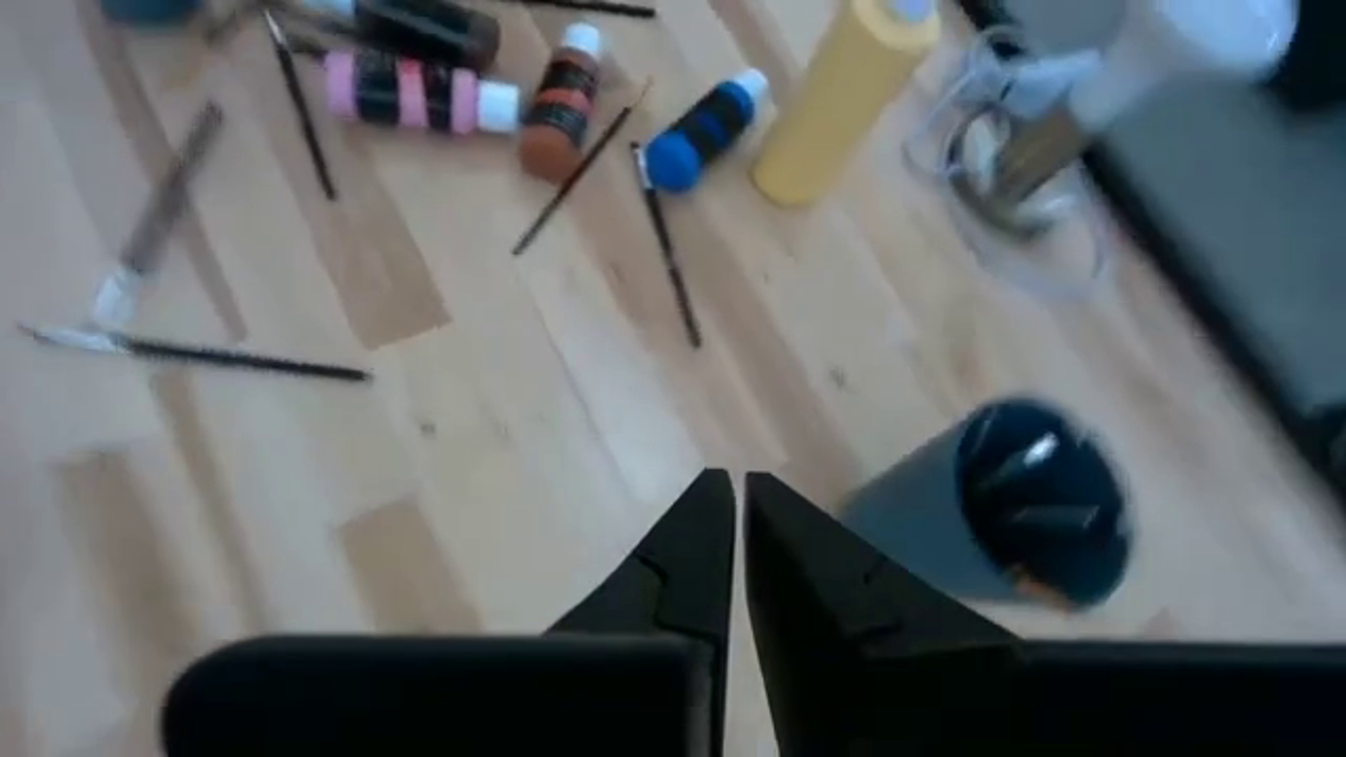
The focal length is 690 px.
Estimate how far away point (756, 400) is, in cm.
38.9
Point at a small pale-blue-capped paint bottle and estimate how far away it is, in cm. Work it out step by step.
Location: (711, 125)
Opposite edges: (688, 110), (727, 148)
Span in the image = √((727 − 688)² + (148 − 110)²) = 54 px
True span ≈ 3.3 cm
Distance = focal length × true span ÷ span in the image = 690 × 3.3 ÷ 54 = 42.2 cm
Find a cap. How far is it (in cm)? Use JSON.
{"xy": [497, 95], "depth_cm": 37.8}
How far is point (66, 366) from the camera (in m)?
0.300
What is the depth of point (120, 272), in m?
0.319
